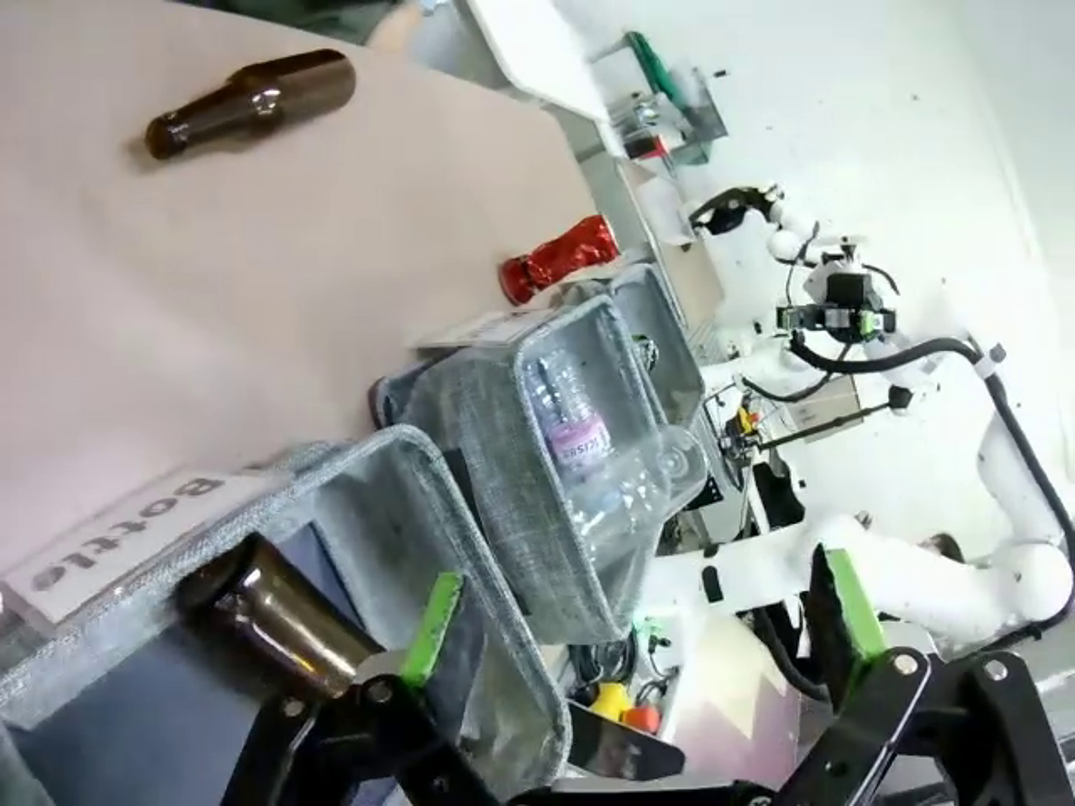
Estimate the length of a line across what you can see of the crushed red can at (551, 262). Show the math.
Real span ≈ 12.4 cm
Opposite edges: (503, 286), (610, 233)
Span in pixels = sqrt((610 - 503)^2 + (286 - 233)^2) = 119 px
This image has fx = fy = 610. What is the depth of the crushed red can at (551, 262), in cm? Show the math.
Depth = focal length * real span / span in pixels = 610 * 12.4 / 119 = 63.6 cm
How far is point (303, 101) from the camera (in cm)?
36.0
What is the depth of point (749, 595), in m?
0.86
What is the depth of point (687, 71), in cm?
224.4
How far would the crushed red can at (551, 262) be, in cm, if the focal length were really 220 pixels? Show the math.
Depth = focal length * real span / span in pixels = 220 * 12.4 / 119 = 22.9 cm
